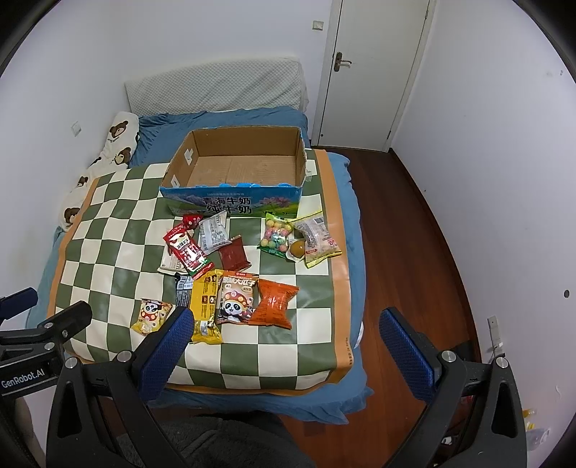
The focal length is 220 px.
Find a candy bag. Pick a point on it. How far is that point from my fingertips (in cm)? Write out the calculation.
Where the fingertips would meet: at (288, 305), depth ≈ 12.9 cm
Candy bag: at (270, 311), depth ≈ 40.7 cm
Ahead = object depth - fingertip depth = 40.7 - 12.9 = 27.8 cm
Right of the fingertips ≈ -3.1 cm
Down from the fingertips ≈ 9.0 cm
Distance = √(ahead² + right² + down²) = √(27.8² + (-3.1)² + 9.0²) = 29.4 cm
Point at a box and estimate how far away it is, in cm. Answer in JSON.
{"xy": [244, 171], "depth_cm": 60.2}
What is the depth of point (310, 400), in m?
0.505
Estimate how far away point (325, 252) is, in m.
0.484
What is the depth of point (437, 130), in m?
1.307
